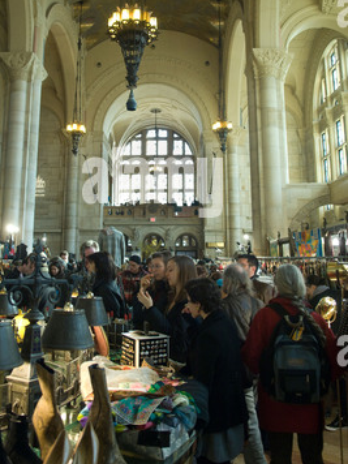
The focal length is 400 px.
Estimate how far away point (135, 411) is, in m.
1.770
